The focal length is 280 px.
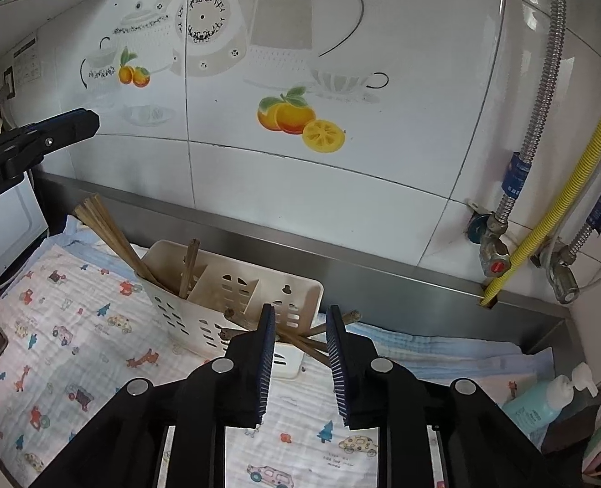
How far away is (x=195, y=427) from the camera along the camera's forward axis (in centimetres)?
5.3

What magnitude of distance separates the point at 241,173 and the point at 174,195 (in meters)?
0.132

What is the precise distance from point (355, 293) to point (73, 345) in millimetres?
440

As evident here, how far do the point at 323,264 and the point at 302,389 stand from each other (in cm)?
16.7

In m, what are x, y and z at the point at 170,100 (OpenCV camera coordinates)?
(-0.166, -0.183, 0.298)

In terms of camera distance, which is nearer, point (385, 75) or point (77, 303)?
point (385, 75)

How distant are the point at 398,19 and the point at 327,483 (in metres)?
0.487

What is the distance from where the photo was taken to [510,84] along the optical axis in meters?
0.186

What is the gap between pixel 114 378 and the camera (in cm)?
28.8

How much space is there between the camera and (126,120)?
0.329 meters

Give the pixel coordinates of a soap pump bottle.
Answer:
[540, 403]

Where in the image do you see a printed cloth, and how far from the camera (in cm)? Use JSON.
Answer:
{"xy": [70, 334], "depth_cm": 31.6}

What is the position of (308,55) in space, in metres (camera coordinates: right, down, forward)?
(0.008, -0.187, 0.233)

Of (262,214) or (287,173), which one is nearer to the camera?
(287,173)

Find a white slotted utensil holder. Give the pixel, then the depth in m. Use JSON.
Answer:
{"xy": [225, 298], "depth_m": 0.332}

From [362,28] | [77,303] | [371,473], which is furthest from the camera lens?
[77,303]

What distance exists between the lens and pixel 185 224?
0.388 meters

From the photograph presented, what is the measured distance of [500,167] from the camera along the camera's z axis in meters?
0.243

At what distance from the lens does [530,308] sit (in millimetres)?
315

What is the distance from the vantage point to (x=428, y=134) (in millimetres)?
251
